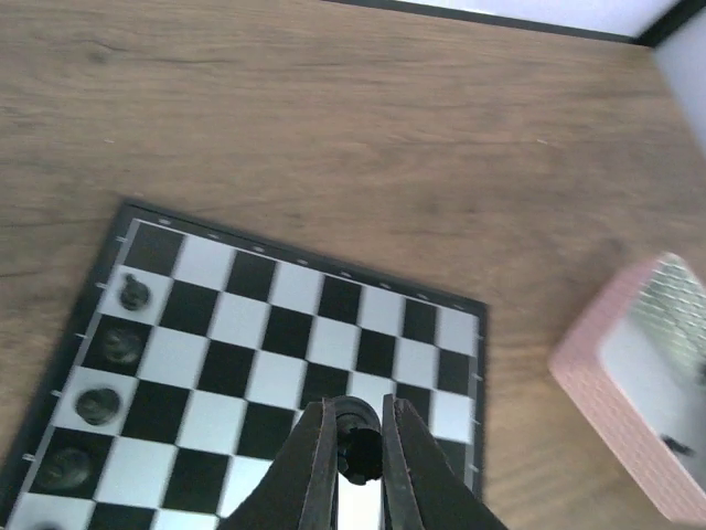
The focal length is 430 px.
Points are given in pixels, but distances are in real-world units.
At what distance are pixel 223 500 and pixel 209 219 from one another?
18.4 centimetres

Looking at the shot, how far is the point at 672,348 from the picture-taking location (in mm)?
438

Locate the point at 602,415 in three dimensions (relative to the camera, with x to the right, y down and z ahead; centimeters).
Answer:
(20.5, 12.2, 35.7)

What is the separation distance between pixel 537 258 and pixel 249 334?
0.929 ft

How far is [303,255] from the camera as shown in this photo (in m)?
0.312

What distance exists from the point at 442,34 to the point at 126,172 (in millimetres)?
371

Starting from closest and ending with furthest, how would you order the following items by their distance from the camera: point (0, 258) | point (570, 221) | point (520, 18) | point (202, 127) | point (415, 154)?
point (0, 258)
point (202, 127)
point (415, 154)
point (570, 221)
point (520, 18)

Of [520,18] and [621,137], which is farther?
[520,18]

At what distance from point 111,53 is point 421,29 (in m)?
0.313

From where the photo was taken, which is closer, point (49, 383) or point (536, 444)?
point (49, 383)

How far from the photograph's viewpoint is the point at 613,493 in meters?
0.355

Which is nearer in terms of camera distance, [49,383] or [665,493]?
[49,383]

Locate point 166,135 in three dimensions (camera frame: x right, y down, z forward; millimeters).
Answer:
(-144, -100, 323)

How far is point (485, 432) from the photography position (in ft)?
1.031

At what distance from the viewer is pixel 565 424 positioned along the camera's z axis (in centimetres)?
36.1

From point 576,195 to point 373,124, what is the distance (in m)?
0.239

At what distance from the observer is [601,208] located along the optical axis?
0.475 m

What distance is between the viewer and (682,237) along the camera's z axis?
0.509 m

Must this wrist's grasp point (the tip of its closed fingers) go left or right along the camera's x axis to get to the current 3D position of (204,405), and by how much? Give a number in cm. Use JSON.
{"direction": "left", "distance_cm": 9.1}

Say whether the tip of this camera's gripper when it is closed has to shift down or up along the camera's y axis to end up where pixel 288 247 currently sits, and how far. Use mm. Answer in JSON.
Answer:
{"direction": "up", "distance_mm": 50}

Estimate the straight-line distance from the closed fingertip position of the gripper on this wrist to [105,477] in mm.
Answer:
201

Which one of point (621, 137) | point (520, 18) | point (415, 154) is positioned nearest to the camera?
point (415, 154)

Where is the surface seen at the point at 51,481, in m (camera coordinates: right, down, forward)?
(-0.156, 0.108, 0.217)

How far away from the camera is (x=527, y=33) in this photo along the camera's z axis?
0.544 metres

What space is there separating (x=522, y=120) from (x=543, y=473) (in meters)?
0.357

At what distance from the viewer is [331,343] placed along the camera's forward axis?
0.967 ft

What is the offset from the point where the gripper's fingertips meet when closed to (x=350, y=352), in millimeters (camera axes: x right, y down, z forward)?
(-6, 23, 203)
